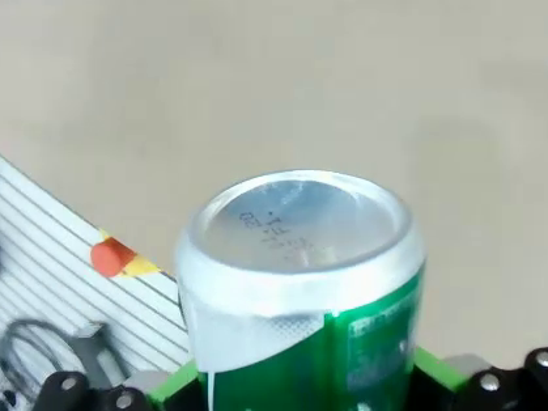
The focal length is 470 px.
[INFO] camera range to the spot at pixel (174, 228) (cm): 37
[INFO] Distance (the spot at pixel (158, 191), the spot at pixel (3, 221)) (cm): 40
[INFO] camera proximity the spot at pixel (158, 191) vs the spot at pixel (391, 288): spot at pixel (391, 288)
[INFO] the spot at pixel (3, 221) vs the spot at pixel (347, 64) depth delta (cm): 32
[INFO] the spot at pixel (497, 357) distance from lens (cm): 33
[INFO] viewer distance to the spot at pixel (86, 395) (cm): 11
